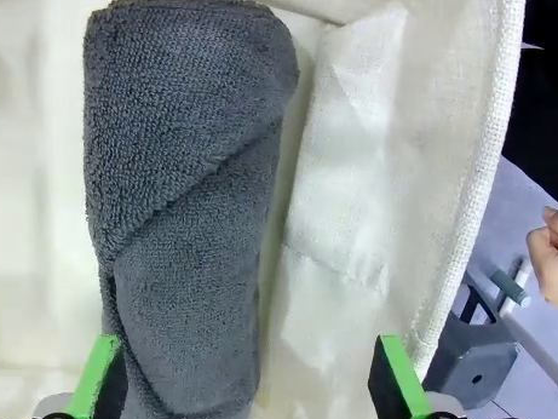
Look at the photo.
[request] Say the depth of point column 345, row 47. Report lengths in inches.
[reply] I'd say 7.8 in.
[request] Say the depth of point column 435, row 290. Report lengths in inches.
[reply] I'd say 5.8 in.
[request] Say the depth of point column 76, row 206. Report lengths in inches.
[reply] I'd say 8.5 in.
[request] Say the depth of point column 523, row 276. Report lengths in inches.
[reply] I'd say 62.1 in.
